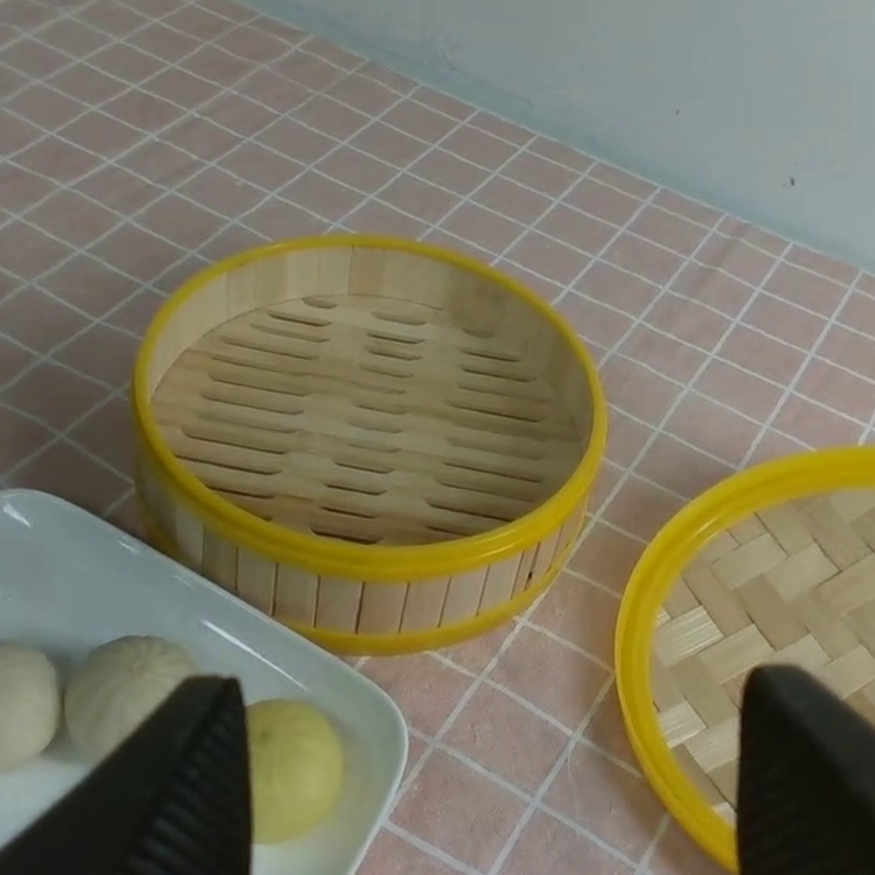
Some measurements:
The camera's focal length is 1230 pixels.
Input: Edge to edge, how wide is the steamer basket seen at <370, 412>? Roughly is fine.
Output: 230 mm.
